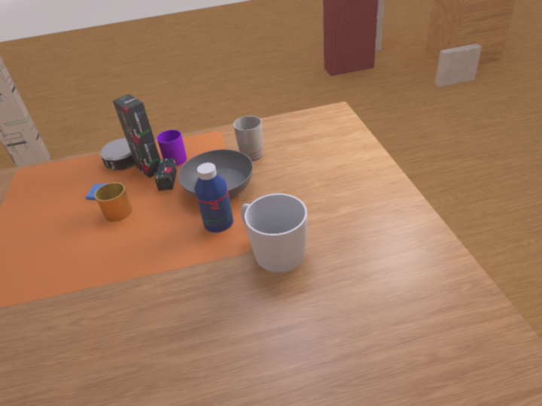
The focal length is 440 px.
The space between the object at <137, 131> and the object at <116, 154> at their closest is 0.7 cm.
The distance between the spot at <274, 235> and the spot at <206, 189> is 15.9 cm.
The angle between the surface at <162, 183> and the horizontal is 90 deg.
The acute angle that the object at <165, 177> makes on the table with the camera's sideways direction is 88 deg.
